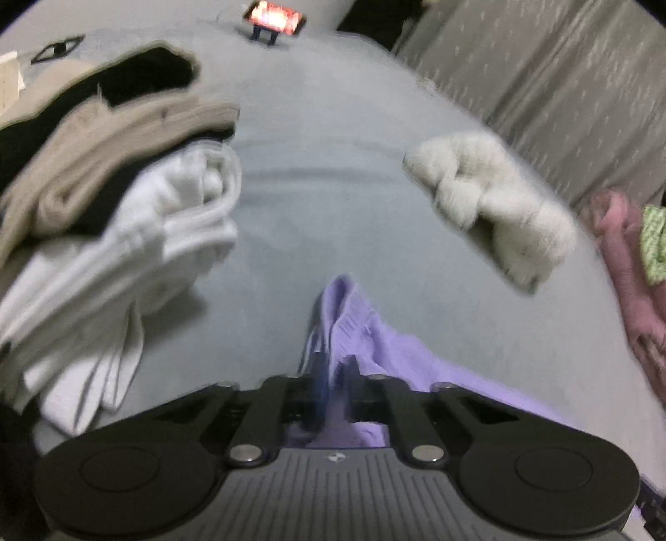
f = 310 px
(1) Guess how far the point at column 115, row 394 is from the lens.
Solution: About 11.8 centimetres
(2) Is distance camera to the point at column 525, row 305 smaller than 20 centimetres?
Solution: No
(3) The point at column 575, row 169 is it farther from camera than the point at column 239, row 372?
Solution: Yes
